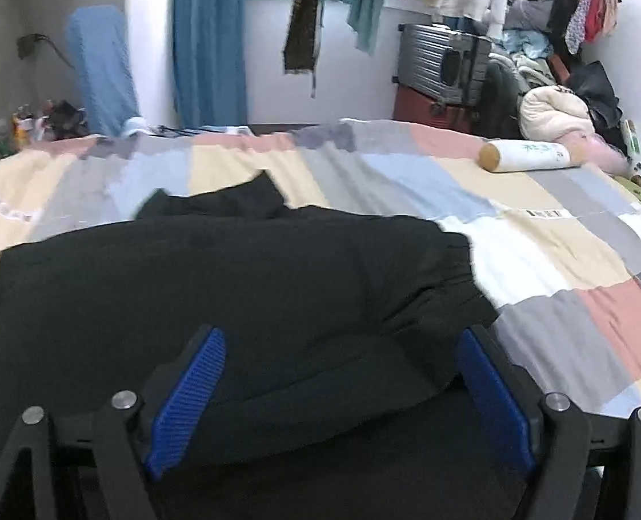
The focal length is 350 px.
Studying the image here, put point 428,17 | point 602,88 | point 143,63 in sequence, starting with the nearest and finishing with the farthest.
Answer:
point 143,63 → point 602,88 → point 428,17

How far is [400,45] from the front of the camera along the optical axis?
183.6cm

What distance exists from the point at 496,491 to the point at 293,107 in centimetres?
217.7

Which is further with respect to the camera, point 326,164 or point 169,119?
point 169,119

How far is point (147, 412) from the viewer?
69 mm

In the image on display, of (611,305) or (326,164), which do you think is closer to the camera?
(611,305)

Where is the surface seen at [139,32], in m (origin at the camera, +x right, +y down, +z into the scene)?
(-0.691, -0.822, 0.970)

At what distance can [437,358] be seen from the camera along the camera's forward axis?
0.236 meters

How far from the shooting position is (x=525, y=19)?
133.5 centimetres

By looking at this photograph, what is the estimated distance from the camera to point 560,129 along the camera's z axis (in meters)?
1.339

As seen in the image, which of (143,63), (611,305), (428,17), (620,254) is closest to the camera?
(611,305)

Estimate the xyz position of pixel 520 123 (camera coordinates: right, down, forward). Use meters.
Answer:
(1.057, -0.715, 1.545)

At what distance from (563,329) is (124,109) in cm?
120.2

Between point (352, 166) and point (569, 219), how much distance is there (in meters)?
0.470

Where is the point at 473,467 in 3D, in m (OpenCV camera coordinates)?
(0.120, 0.172, 0.230)

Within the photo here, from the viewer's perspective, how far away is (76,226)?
0.463 meters

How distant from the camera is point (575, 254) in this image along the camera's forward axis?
0.505 metres

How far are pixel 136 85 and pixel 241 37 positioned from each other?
83.6 cm

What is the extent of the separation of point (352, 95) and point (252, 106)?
2.098 feet

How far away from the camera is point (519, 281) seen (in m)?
0.444

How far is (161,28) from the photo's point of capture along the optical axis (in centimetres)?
123.7

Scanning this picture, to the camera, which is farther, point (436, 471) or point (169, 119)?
point (169, 119)

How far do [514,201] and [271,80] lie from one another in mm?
1733
